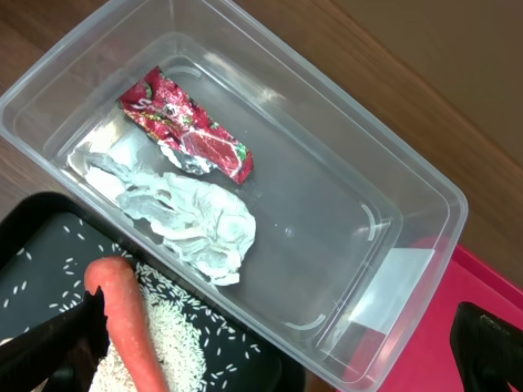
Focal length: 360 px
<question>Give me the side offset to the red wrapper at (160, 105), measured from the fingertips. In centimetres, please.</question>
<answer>11.5 cm to the left</answer>
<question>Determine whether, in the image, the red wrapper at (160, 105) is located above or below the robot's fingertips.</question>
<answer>above</answer>
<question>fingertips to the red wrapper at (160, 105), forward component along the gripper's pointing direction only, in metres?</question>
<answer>0.276 m</answer>
